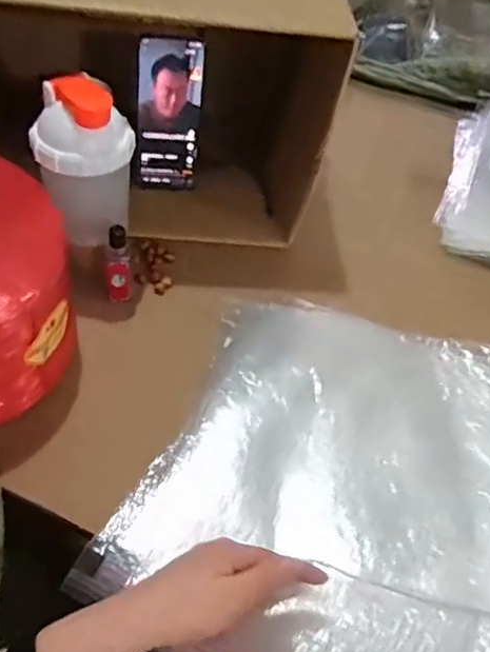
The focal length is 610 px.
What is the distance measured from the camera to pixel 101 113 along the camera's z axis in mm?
588

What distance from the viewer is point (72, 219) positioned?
0.643m

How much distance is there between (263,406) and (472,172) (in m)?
0.522

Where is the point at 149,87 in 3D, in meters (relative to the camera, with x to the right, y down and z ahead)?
(-0.114, -0.263, 0.742)

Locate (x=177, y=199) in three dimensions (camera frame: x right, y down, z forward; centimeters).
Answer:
(-8.9, -15.2, 79.8)

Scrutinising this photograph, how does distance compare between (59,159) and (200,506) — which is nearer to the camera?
(200,506)

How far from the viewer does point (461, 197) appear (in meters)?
0.868

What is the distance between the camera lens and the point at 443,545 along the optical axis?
51.0cm

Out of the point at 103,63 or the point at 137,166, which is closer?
the point at 137,166

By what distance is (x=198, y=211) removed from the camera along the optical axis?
0.809 m

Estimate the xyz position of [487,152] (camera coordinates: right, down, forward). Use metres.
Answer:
(0.340, -0.235, 0.955)

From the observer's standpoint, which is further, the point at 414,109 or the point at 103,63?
the point at 414,109

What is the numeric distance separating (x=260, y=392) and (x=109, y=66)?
0.560m

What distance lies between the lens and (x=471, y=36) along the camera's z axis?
130.1 cm

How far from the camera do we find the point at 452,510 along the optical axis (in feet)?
1.761

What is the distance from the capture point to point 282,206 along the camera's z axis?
0.786m

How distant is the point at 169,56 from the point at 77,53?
0.197 metres

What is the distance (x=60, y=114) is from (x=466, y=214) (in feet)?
1.714

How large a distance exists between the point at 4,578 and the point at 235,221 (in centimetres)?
52.9

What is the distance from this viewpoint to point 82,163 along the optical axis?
1.969ft

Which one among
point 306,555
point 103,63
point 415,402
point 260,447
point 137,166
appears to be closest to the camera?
point 306,555

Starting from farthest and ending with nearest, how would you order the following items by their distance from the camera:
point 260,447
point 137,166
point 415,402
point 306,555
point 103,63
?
point 103,63 > point 137,166 > point 415,402 > point 260,447 > point 306,555

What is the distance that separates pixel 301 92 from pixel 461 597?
0.572 meters
